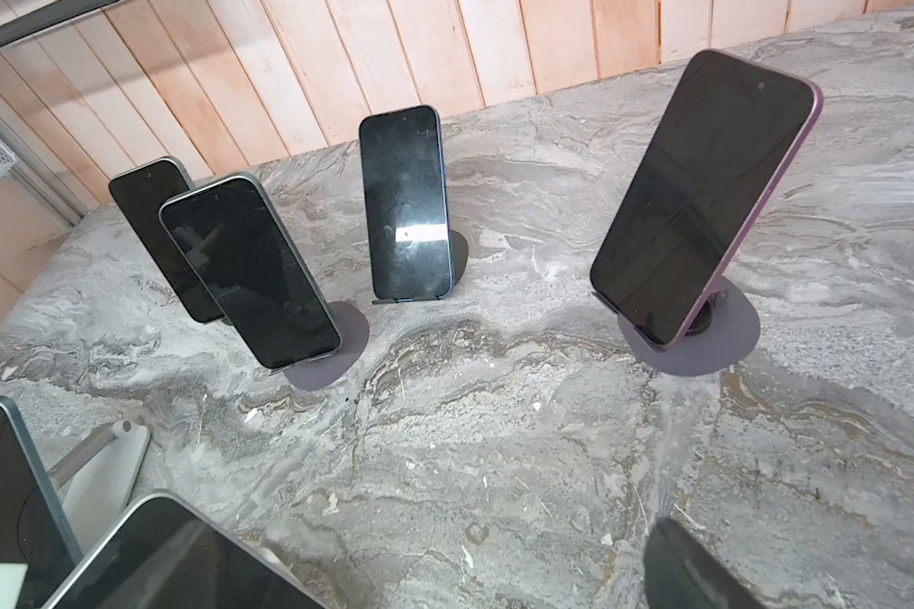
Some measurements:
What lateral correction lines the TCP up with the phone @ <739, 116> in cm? right 16.1cm
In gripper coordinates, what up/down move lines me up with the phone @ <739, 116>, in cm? up 3.5cm
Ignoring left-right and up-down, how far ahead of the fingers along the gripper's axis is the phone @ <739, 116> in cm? 19.3cm
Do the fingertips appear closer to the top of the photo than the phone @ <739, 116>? no
